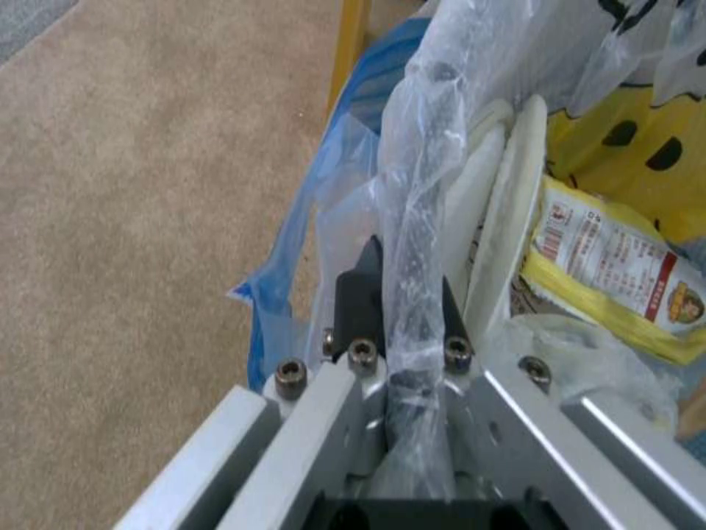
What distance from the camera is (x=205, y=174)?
0.57m

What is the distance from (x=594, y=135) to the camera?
17.5 centimetres

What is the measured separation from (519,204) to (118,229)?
52.0 centimetres

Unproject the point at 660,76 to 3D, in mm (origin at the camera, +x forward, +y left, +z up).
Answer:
(151, -129, 58)

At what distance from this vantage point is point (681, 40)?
14.2 centimetres

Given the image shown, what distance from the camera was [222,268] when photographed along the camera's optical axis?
1.603ft

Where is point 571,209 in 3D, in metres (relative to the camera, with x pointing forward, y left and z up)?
(0.185, -0.112, 0.021)

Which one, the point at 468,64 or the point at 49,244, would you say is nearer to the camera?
the point at 468,64

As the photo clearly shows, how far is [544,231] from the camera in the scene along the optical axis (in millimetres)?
189

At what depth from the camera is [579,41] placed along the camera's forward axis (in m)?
0.15

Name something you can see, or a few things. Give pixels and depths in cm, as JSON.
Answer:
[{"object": "liner", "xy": [419, 183], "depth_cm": 10.5}, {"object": "yellow wrapper", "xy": [610, 280], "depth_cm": 17.9}]

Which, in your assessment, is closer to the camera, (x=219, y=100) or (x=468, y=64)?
(x=468, y=64)

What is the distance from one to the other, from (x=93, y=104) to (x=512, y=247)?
0.70m

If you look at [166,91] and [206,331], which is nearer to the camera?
[206,331]

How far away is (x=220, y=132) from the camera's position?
620 mm

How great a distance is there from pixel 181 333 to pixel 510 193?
403 mm

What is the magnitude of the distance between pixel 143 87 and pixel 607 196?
2.329 feet

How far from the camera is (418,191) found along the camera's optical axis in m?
0.10
